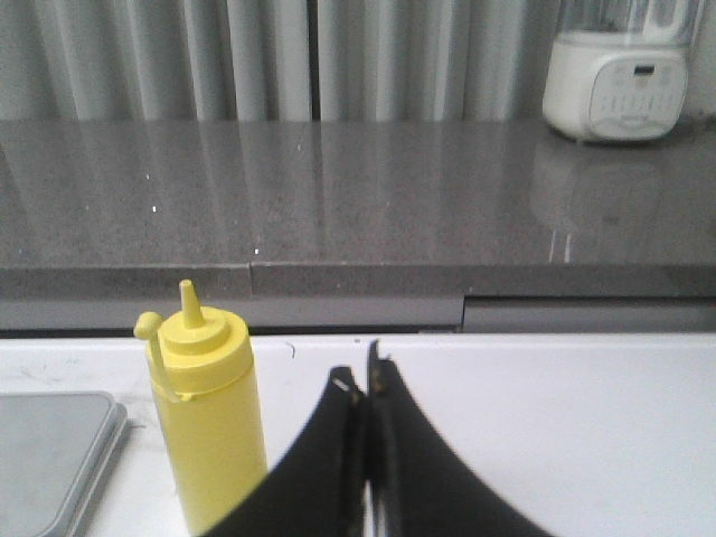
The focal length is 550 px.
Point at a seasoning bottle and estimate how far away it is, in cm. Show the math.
Pixel: (206, 420)
Edges: (159, 416), (256, 390)
Apparent span = sqrt((256 - 159)^2 + (416 - 390)^2) = 100 px
Actual span: about 5.8 cm
Distance = focal length * actual span / apparent span = 550 * 5.8 / 100 = 31.9 cm
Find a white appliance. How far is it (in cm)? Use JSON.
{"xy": [614, 77], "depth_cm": 86.8}
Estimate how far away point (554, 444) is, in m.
0.471
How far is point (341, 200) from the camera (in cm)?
72.3
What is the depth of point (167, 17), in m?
1.070
